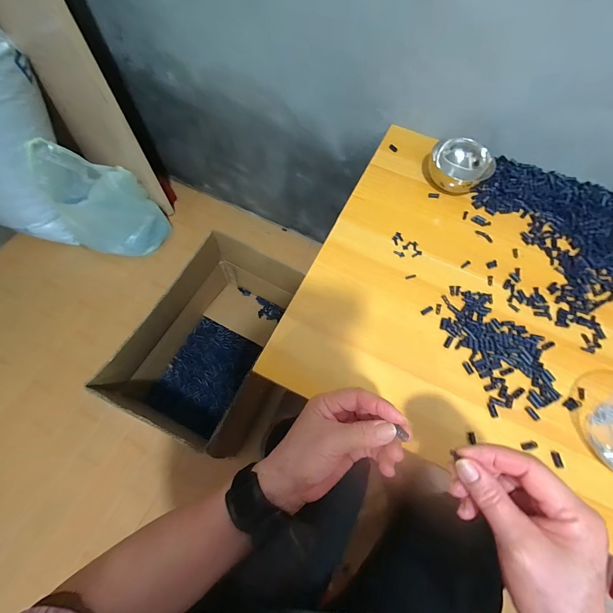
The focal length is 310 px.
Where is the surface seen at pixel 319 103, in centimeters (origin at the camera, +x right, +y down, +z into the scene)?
(3.0, -45.6, 69.2)

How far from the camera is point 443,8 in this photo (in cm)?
52.1

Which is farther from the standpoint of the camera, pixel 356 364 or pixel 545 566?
pixel 356 364

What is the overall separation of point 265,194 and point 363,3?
62.0cm

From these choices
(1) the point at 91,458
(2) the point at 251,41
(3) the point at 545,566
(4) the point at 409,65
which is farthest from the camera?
(1) the point at 91,458

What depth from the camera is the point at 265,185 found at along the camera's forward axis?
1050mm

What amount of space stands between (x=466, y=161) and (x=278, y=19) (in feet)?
1.467

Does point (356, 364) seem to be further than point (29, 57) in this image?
No

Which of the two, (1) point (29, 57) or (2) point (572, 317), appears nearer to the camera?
(2) point (572, 317)

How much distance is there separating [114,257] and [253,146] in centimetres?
55.3

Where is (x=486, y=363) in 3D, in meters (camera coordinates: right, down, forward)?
(0.256, 0.081, 0.440)

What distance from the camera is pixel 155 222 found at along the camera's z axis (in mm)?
1060

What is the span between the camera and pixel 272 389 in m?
0.825

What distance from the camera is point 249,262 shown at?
0.879m

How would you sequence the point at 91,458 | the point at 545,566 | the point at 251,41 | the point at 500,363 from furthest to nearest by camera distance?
the point at 91,458 → the point at 251,41 → the point at 500,363 → the point at 545,566

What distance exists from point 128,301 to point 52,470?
18.99 inches

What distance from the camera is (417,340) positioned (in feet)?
1.491

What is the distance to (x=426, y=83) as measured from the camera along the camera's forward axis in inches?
23.60

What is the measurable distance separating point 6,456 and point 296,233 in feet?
3.418

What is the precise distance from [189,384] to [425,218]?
73.1cm

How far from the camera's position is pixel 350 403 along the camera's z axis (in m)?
0.299

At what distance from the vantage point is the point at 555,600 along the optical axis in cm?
19.6

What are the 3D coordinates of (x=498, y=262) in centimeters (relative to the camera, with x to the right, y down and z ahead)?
(32.0, -7.4, 51.4)
